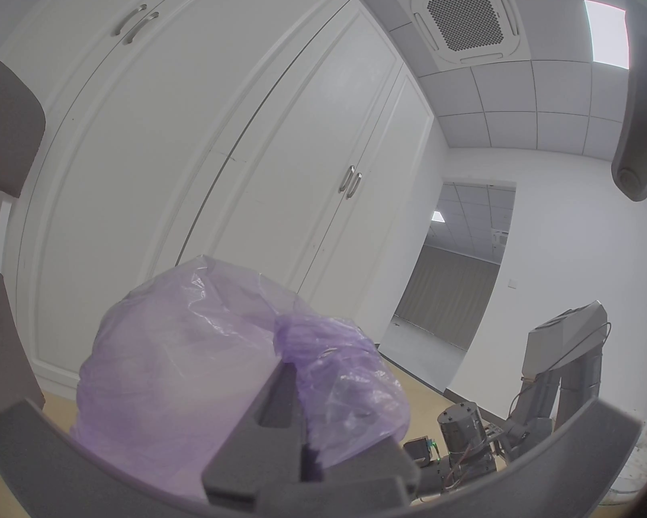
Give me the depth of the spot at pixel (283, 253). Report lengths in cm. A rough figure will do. 63 cm
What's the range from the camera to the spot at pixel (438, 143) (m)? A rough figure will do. 2.22 m
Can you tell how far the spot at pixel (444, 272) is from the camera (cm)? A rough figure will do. 583 cm
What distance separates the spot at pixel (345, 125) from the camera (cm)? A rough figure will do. 63 cm
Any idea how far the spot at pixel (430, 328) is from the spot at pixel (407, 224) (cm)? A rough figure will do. 495 cm
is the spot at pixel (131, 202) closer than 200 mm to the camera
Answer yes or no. No
